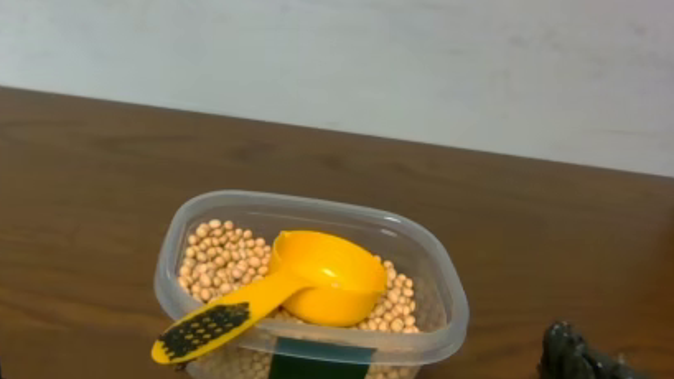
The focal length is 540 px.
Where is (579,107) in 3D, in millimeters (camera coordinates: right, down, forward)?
(269, -92, 649)

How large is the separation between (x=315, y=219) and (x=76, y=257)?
0.170 metres

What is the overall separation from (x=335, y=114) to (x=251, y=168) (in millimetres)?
149

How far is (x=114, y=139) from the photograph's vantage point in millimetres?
508

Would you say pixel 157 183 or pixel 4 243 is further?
pixel 157 183

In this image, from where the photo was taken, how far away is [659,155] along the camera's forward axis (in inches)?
27.29

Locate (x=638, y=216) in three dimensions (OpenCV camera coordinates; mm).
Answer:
(297, 28, 578)

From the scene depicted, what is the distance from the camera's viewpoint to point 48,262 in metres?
0.339

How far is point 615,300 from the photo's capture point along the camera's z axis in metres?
0.435

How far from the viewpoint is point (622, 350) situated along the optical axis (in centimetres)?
38.5

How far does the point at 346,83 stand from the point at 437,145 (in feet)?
0.431

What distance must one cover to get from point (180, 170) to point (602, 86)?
0.473 meters

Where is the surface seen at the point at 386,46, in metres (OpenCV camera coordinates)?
(0.050, -0.152, 0.587)

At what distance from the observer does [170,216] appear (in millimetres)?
415

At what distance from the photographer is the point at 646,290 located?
456 millimetres

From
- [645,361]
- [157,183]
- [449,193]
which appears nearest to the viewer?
[645,361]

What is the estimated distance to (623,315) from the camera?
42.0 cm

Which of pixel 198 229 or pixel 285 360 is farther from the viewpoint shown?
pixel 198 229

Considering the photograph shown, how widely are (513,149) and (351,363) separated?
0.482 meters

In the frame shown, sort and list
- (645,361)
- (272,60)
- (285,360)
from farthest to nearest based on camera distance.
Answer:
(272,60) > (645,361) > (285,360)

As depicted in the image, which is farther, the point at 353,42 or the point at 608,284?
the point at 353,42

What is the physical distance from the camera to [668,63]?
63.6 cm

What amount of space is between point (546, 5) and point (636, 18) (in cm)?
9.9
